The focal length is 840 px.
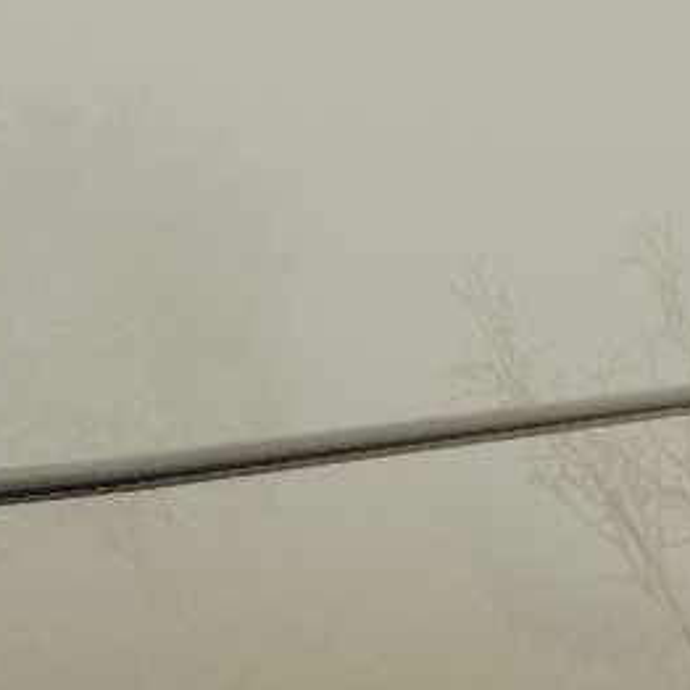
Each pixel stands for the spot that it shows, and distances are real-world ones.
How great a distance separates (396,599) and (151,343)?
39.1ft

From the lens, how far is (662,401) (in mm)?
2800

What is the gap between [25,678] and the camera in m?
23.8

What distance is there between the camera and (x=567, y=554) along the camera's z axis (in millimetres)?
31752

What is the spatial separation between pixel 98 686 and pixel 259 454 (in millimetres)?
24159

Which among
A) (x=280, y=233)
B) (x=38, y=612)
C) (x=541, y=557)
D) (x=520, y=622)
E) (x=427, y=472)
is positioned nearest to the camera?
(x=520, y=622)

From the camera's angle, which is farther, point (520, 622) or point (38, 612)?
point (38, 612)

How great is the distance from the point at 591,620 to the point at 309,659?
9.03 m

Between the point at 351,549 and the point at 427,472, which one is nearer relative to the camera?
the point at 351,549

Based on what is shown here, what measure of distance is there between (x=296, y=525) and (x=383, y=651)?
13.7 m

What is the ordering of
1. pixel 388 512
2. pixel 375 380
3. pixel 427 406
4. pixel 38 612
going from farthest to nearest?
pixel 375 380
pixel 427 406
pixel 388 512
pixel 38 612

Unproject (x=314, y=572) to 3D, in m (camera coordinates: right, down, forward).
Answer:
(-1.15, 8.57, 30.34)

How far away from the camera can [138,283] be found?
30753mm

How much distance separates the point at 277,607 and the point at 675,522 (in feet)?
56.3

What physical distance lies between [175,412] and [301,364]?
11314mm

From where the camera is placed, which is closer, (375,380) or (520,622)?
(520,622)

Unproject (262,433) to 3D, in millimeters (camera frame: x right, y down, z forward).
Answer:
(-3138, 3473, 31142)

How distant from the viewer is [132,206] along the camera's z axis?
97.3 ft

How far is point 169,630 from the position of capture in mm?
27008
